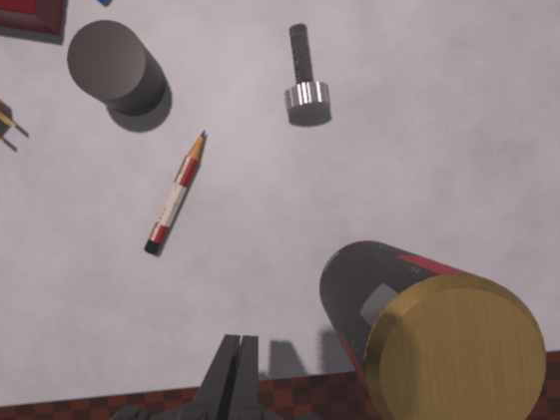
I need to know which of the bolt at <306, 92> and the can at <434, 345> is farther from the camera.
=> the bolt
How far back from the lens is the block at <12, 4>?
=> about 0.205 metres
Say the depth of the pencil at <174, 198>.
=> about 0.226 metres
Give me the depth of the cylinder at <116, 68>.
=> about 0.196 metres
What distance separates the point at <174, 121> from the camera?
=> about 0.235 metres
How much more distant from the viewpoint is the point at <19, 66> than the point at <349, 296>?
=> about 0.071 metres
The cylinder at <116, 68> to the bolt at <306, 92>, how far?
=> about 0.110 metres
